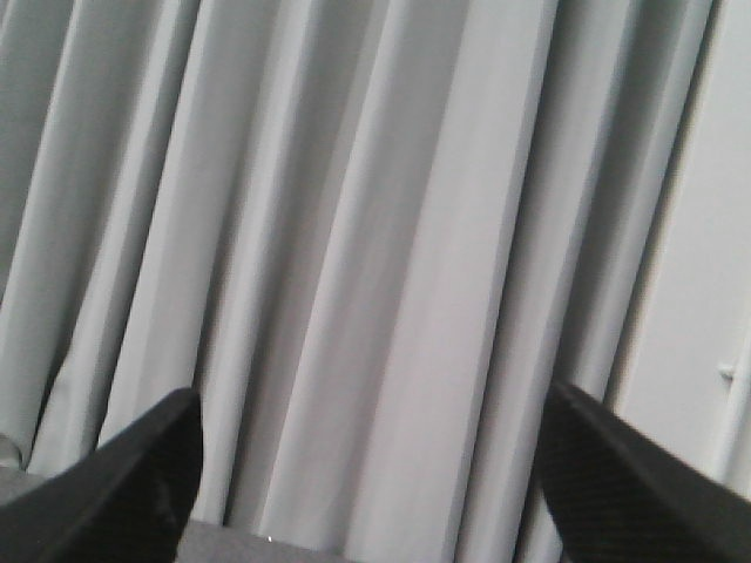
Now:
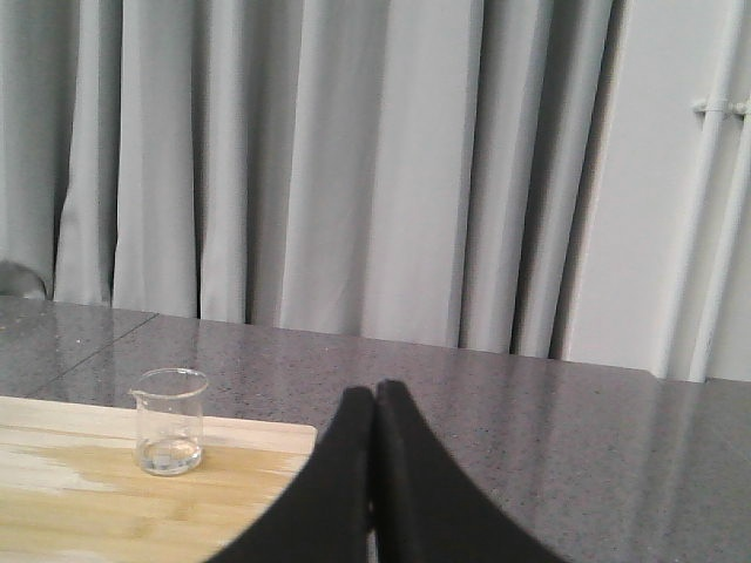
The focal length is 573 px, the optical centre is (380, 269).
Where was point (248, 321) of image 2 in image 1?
[226, 521]
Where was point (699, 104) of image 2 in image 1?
[727, 370]
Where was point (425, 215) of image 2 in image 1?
[429, 436]
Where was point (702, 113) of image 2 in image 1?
[729, 378]
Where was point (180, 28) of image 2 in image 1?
[208, 219]
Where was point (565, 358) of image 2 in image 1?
out of view
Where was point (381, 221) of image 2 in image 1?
[383, 432]
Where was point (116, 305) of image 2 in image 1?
hidden
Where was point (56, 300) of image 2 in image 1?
[29, 471]
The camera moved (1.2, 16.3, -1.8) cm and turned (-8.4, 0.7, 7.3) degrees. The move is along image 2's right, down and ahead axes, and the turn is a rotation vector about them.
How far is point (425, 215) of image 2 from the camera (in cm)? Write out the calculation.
Same point in image 1: (429, 436)
Lens distortion: small
Without the rotation = (429, 436) rotated by (8.4, -0.7, -7.3) degrees = (436, 341)
Shift in y = 341 - 215 = 126 px
Pixels from centre = 341 - 269 = 72 px
Depth = (focal length · move down - pixels from centre · move ahead) / shift = (573 · 16.3 - 72 · (-1.8)) / 126 = (9339.9 - (-129.6)) / 126 = 9469.5 / 126 = 75.2 cm
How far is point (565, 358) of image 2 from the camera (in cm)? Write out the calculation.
Same point in image 1: out of view, so can't triangulate
Estimated depth ≈ 78.6 cm
